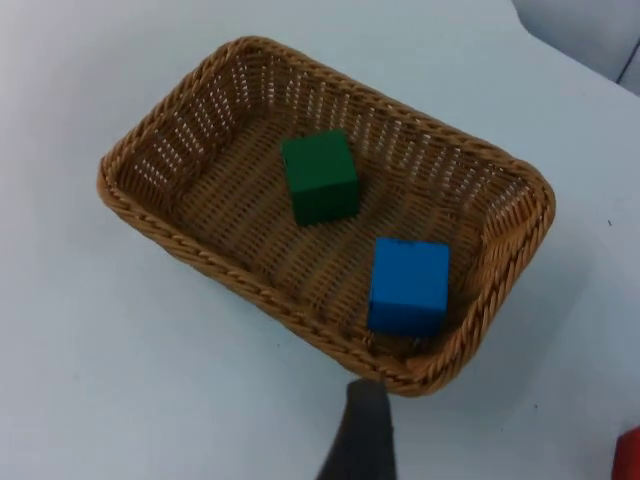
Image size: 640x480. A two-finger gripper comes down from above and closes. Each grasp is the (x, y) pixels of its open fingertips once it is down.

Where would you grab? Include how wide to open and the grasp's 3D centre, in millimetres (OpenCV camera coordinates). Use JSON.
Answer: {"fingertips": [[273, 192], [363, 173]], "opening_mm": 72, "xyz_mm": [0, -58, 473]}

